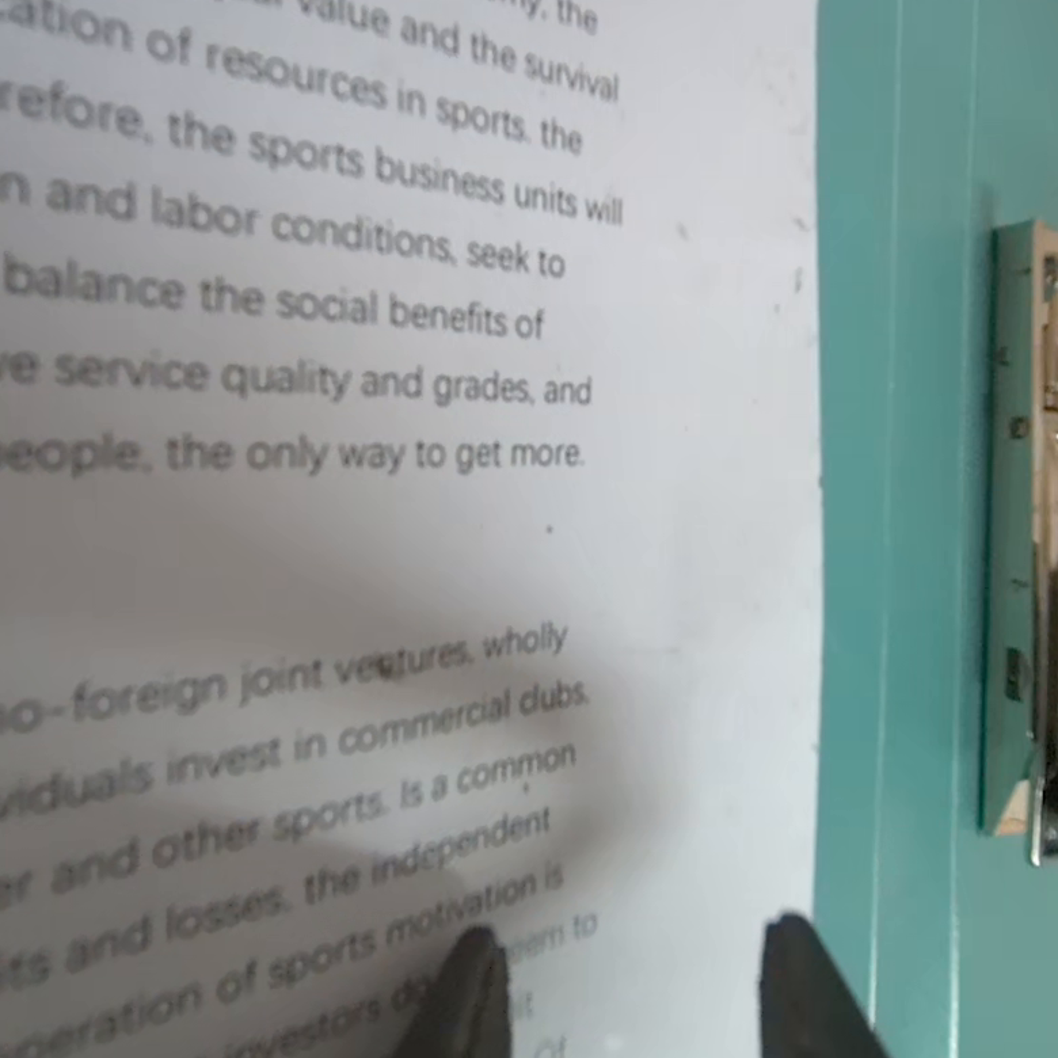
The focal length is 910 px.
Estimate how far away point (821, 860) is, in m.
0.127
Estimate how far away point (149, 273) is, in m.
0.075
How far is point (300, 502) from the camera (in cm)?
8.3
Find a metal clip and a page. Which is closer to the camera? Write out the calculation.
Metal clip: pixel (1041, 276), depth ≈ 14.6 cm
Page: pixel (91, 293), depth ≈ 7.3 cm
Compare the depths: 7.3 < 14.6
Closer to the camera: page
